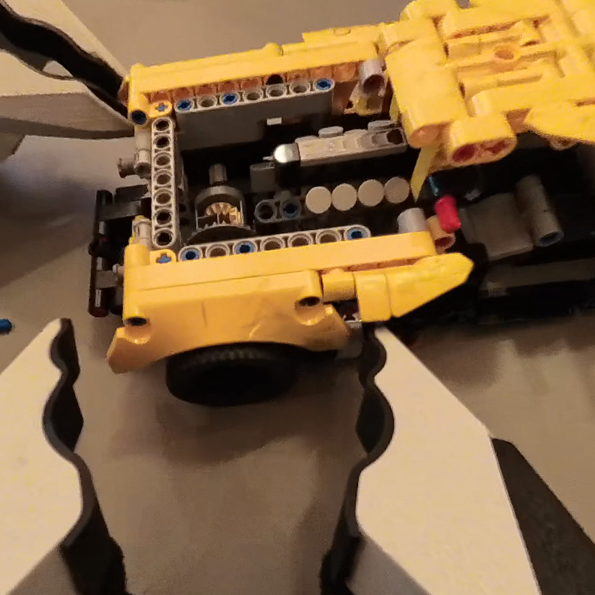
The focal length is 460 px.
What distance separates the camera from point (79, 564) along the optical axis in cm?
6.0

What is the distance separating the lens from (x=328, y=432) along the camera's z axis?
0.512 ft

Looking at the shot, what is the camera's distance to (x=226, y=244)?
0.443 feet

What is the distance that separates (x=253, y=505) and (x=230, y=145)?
0.125 m

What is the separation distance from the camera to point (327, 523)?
0.140 metres

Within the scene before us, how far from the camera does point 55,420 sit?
3.31 inches

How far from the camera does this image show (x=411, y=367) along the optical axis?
0.367 feet

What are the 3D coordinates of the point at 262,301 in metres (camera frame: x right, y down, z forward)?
(-0.010, 0.002, 0.125)

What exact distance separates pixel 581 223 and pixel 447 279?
0.050 metres

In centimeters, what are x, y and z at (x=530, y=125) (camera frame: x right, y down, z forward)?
(5.5, -4.0, 13.1)

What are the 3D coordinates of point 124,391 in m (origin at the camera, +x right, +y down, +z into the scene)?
(-0.066, 0.036, 0.163)

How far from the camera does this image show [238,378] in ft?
0.471

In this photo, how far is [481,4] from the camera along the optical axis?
0.157 m

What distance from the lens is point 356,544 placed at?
2.64 inches
